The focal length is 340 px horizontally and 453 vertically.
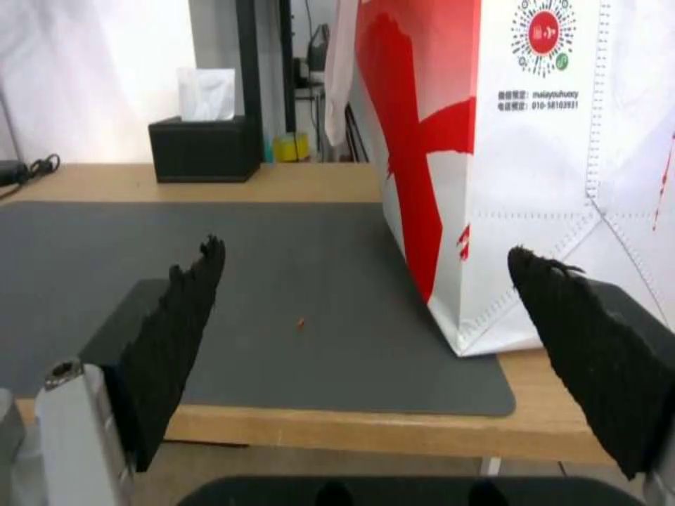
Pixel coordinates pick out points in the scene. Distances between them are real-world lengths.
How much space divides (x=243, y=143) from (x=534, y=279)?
0.696 metres

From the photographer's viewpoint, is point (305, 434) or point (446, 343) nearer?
point (305, 434)

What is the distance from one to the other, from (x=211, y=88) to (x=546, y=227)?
0.713m

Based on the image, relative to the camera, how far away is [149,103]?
2.837ft

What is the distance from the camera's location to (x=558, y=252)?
272 millimetres

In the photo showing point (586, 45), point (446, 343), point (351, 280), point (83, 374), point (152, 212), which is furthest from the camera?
point (152, 212)

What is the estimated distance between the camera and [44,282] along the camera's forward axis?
42.5 centimetres

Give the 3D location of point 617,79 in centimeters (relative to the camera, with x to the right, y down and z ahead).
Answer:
(19.9, -9.3, 24.5)

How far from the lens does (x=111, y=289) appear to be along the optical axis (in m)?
0.413

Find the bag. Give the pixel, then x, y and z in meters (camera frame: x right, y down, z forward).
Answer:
(526, 140), at (0.139, -0.063, 0.254)

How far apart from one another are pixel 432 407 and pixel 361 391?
0.057 m

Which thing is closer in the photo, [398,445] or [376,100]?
[398,445]

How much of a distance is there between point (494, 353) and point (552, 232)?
0.094m

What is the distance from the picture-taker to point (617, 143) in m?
0.253

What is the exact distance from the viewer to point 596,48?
0.791ft

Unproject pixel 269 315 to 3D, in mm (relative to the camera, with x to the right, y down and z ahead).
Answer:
(-75, 50, 366)

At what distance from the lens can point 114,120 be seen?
0.884m

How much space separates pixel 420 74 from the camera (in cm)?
27.6
